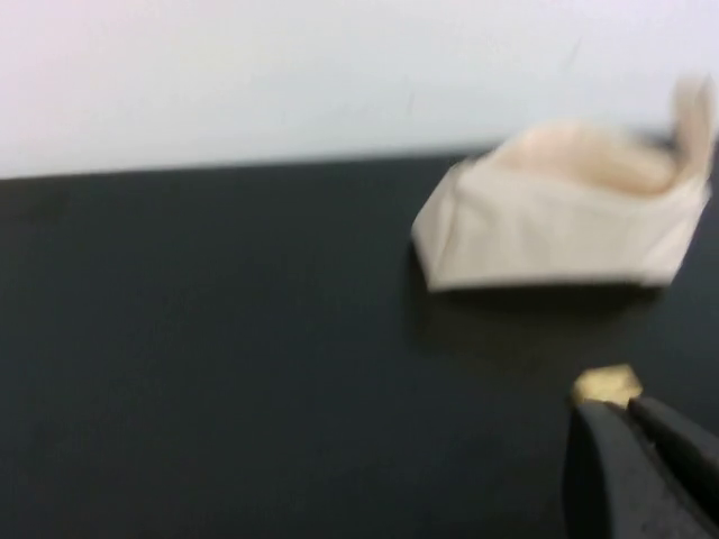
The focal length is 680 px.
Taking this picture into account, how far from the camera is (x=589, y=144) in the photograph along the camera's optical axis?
493mm

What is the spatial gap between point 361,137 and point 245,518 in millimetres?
349

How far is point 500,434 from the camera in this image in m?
0.425

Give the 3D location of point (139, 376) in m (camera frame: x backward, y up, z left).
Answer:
(-0.427, -0.062, 0.135)

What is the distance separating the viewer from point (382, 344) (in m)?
0.464

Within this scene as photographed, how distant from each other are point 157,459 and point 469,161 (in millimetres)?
379

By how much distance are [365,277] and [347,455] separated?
0.475 ft

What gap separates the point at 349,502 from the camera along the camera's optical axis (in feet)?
1.273

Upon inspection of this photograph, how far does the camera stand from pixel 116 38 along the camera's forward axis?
1.565 feet

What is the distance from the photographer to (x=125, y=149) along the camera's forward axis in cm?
54.3

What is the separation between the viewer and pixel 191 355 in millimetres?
442

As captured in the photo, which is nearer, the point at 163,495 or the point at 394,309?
the point at 163,495

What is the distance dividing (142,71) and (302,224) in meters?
0.162

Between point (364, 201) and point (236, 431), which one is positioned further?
point (364, 201)

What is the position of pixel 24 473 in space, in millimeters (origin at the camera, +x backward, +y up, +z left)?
(-379, -108, 183)

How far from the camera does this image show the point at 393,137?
2.009ft
